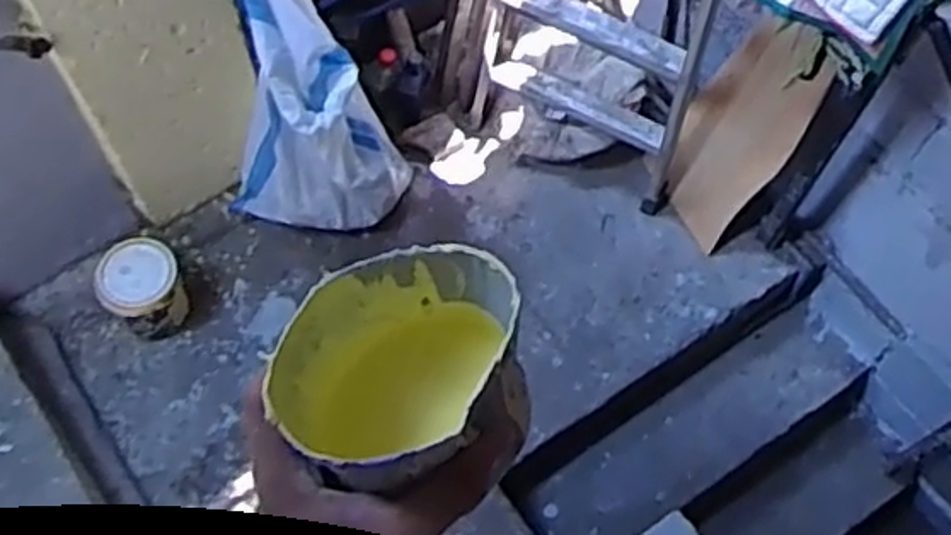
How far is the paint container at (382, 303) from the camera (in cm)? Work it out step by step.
Opposite edges: (262, 383), (526, 383)
Actual size ≈ 11.2 cm
Size in pixels = 526 - 262 = 264 px
Focal length ≈ 990 px
Distance = focal length · actual size / size in pixels = 990 · 11.2 / 264 = 42.0 cm
